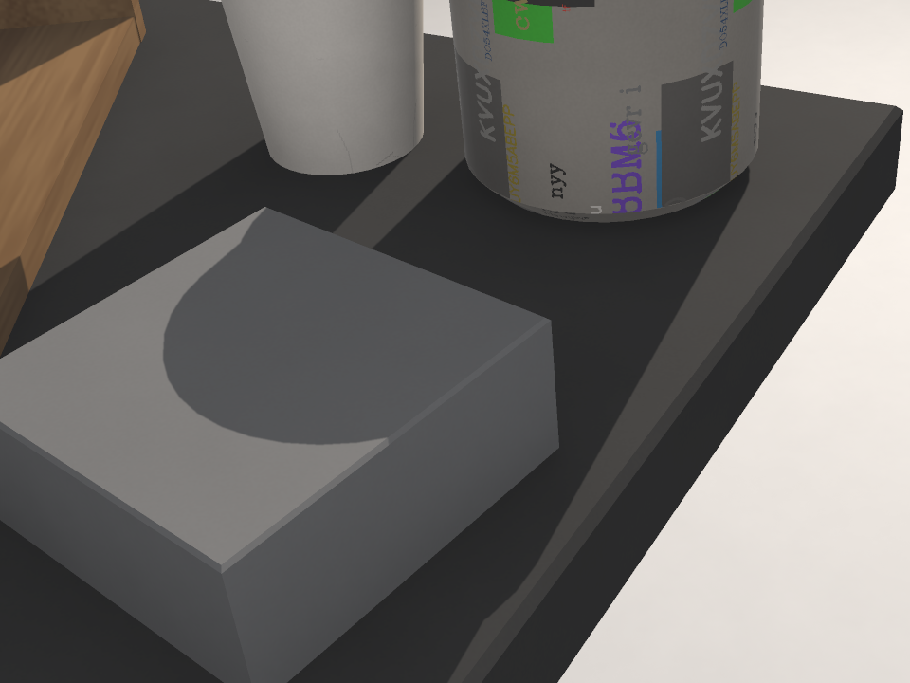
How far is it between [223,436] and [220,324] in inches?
1.43

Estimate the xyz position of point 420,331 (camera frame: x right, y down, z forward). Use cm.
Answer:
(-0.7, -0.2, 25.7)

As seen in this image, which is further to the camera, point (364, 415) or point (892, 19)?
point (892, 19)

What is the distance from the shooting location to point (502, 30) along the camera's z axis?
32.4 cm

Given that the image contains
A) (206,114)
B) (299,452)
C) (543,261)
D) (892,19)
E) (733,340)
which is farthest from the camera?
(892,19)

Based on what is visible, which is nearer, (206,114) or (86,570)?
(86,570)

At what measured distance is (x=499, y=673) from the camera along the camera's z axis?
0.237 m

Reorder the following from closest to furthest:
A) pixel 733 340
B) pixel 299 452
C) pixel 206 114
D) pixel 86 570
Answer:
pixel 299 452, pixel 86 570, pixel 733 340, pixel 206 114

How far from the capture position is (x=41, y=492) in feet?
0.815

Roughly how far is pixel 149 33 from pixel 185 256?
23.1cm

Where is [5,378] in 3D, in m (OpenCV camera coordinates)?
(-0.087, 0.007, 0.258)

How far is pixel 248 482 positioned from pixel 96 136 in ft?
0.751

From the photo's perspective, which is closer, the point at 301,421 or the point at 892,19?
the point at 301,421

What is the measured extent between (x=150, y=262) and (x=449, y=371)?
139 mm

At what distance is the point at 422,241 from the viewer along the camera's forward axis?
1.152 feet

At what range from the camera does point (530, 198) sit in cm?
34.7

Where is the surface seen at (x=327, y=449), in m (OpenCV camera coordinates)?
(-0.022, 0.019, 0.231)

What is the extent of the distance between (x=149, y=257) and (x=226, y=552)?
16.3cm

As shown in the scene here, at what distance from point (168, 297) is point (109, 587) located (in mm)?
62

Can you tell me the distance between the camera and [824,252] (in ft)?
1.160

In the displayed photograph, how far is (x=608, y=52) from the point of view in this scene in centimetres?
31.6

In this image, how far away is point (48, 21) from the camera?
1.579ft

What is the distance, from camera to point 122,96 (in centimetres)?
44.8
